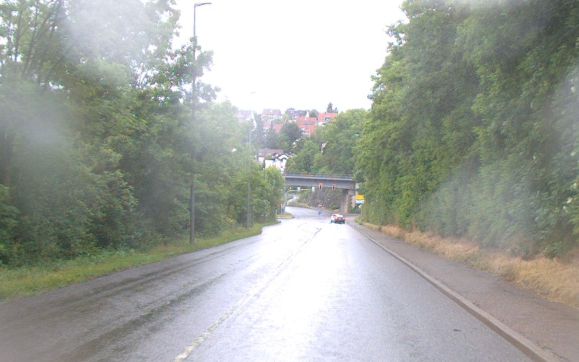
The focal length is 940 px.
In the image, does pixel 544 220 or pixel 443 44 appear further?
pixel 443 44

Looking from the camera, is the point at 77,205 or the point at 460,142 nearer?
the point at 77,205

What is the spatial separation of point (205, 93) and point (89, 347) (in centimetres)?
2795

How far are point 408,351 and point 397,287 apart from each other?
356 inches

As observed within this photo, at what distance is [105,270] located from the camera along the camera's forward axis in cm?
2365

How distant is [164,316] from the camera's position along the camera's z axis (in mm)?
14240

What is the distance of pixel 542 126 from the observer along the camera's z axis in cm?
2296

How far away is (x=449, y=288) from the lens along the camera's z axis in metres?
18.5

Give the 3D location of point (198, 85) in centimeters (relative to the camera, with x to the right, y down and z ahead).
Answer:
(-375, -376, 3958)

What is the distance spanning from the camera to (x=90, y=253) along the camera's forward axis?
1156 inches

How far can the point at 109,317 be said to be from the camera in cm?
1403

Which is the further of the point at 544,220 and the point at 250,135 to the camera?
the point at 250,135

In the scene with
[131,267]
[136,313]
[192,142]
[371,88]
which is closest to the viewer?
[136,313]

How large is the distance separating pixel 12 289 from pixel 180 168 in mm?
19179

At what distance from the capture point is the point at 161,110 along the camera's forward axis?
120 ft

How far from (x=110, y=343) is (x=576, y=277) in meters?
11.1

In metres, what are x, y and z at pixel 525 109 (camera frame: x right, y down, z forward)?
(6.69, -1.95, 26.44)

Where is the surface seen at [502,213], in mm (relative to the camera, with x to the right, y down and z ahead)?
(6853, 996, 29928)

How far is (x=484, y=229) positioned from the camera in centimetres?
3231

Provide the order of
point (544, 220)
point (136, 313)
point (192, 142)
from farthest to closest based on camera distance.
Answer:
point (192, 142) → point (544, 220) → point (136, 313)

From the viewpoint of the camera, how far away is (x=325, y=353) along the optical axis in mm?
10469

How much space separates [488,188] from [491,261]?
17.4 feet

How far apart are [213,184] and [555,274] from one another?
34.3 m
